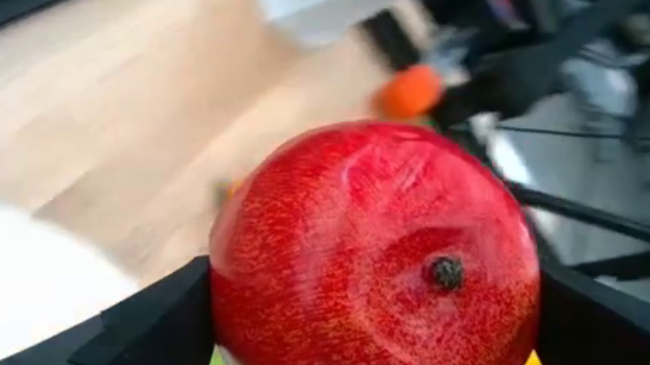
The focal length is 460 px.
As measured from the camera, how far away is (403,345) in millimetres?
76

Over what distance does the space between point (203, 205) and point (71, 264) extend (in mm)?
115

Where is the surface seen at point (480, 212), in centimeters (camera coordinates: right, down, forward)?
(2.9, 0.6, 8.4)

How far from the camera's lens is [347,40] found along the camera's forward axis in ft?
1.982

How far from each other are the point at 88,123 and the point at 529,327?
0.347 metres

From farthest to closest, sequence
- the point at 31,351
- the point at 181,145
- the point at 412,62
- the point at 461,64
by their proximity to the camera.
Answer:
the point at 461,64, the point at 412,62, the point at 181,145, the point at 31,351

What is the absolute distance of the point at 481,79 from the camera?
641mm

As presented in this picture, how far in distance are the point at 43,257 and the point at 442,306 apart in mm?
301

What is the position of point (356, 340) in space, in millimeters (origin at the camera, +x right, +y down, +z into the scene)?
(5, 26, 75)

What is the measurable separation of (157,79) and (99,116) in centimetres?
6.5

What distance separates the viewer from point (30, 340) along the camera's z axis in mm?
278

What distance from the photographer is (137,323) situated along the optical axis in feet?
0.230

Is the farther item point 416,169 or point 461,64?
point 461,64

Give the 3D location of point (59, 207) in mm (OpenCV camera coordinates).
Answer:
(-184, 18, 316)

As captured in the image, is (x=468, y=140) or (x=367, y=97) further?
(x=468, y=140)

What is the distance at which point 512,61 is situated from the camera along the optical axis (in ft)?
1.928

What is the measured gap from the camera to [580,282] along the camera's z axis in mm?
85

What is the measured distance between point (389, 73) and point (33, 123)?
1.503 ft

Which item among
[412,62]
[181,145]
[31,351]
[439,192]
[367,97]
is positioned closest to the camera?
[31,351]

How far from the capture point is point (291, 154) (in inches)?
3.48

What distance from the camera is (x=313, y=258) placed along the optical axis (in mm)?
77

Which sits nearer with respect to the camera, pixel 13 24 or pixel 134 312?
pixel 134 312

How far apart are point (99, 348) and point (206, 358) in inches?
1.33
